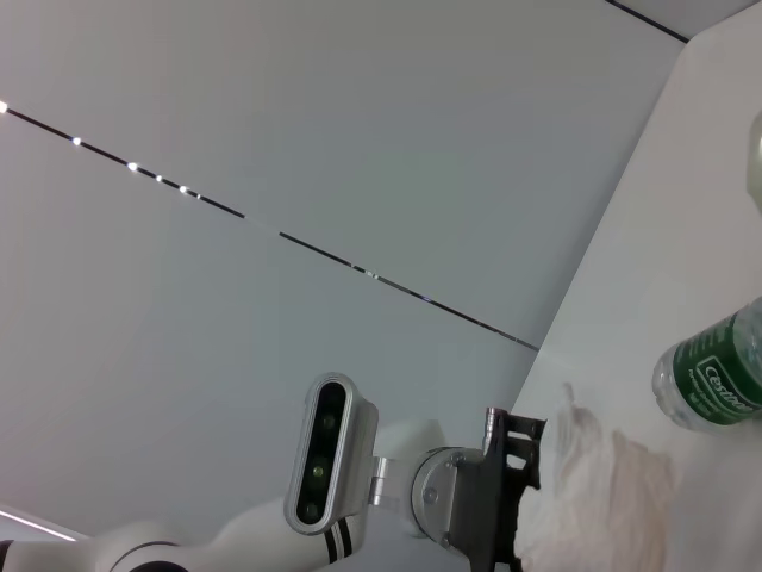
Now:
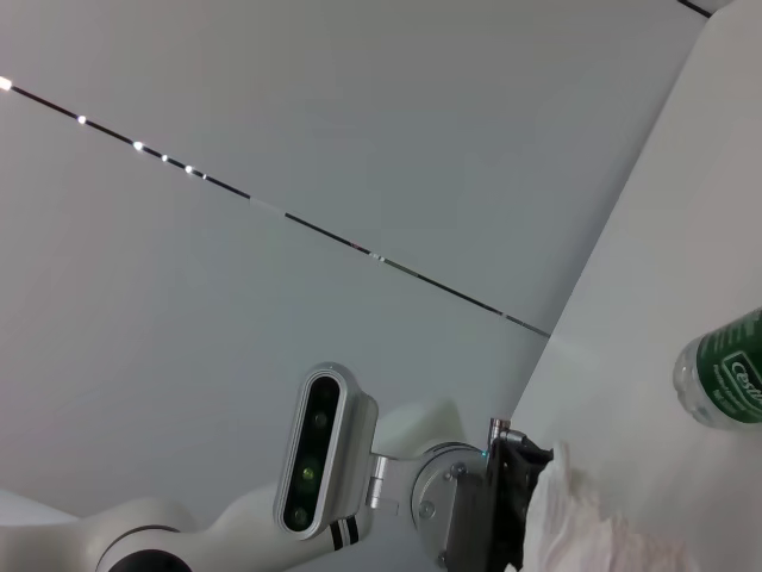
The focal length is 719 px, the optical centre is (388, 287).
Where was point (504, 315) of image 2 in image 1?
[494, 330]
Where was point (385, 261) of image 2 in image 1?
[378, 279]
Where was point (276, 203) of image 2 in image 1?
[270, 221]
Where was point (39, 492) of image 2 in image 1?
[35, 509]
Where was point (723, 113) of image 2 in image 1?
[699, 132]
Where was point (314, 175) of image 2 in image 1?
[307, 194]
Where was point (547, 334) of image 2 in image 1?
[535, 347]
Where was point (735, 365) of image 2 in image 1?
[708, 369]
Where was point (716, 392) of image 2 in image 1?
[691, 395]
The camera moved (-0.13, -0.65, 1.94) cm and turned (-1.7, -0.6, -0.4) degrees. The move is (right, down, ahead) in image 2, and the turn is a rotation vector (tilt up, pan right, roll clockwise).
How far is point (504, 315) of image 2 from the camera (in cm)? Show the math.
Match in image 1: (494, 330)
Lens distortion: small
With the camera's turn undone = (494, 330) rotated by (1.7, 0.6, 0.4) degrees = (501, 309)
Shift in y = 309 - 315 = -6 px, too small to triangulate
Depth by eye ~ 88.4 cm
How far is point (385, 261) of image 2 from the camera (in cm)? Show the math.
Match in image 1: (378, 279)
Lens distortion: small
With the camera's turn undone = (378, 279) rotated by (1.7, 0.6, 0.4) degrees = (386, 258)
Shift in y = 258 - 261 = -3 px, too small to triangulate
Depth by eye ~ 86.3 cm
